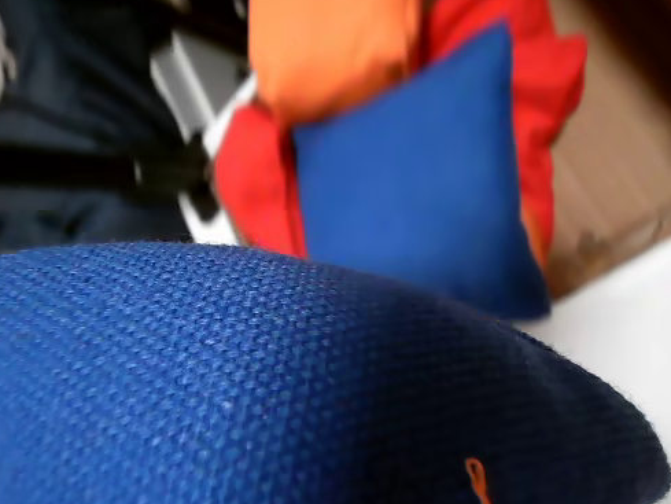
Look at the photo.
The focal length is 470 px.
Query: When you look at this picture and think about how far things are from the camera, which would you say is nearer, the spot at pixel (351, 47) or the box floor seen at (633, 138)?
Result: The spot at pixel (351, 47) is nearer the lens.
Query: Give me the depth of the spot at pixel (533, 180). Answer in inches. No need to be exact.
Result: It's 8 in away.
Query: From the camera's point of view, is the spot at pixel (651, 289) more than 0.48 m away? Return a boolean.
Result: false
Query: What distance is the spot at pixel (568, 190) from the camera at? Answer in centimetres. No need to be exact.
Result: Looks like 21 cm.
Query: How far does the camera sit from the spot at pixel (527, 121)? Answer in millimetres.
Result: It's about 196 mm away.
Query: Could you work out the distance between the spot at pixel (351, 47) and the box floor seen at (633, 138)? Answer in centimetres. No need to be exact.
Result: Somewhere around 12 cm.
